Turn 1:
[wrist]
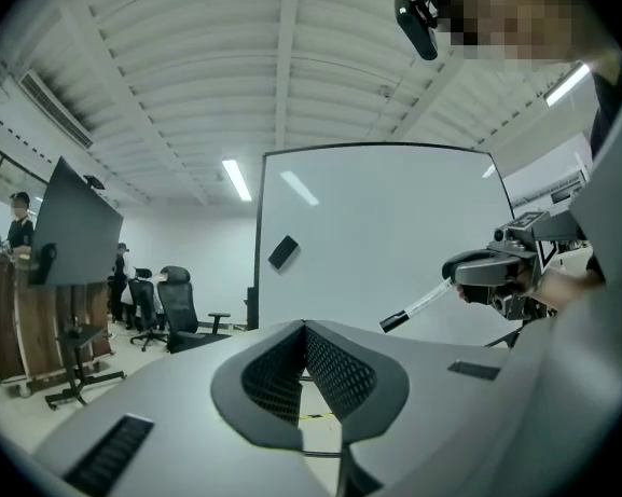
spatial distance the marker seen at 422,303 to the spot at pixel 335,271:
35.1 centimeters.
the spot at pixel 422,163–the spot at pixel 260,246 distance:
75.0 centimeters.
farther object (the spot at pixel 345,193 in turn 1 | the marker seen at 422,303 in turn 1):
The spot at pixel 345,193 in turn 1.
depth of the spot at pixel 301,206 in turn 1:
59.1 centimeters.
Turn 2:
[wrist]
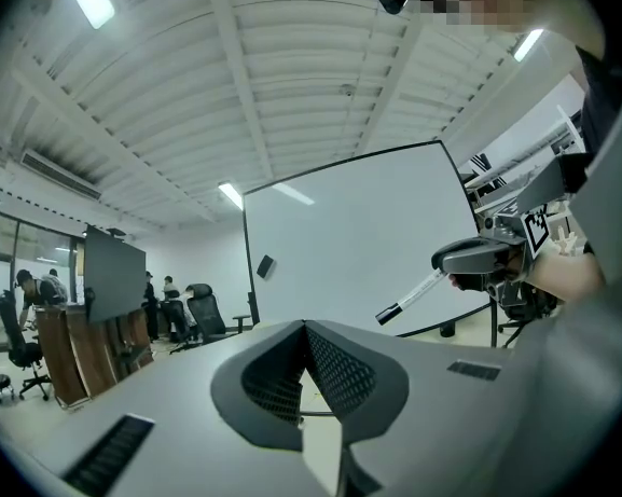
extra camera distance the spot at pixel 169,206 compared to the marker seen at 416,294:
263.3 centimeters.
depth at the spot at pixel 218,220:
385.7 centimeters.
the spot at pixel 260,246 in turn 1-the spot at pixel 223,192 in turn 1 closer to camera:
The spot at pixel 260,246 in turn 1.
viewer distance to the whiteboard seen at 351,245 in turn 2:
74.7 centimeters.
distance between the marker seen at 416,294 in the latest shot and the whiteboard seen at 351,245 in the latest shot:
54.2 centimeters.
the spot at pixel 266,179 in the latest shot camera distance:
289.1 centimeters.
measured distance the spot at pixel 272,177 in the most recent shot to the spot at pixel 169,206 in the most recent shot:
250.6 centimeters.
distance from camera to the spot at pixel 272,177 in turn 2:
255.3 centimeters.
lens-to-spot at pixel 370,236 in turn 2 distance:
73.1 centimeters.
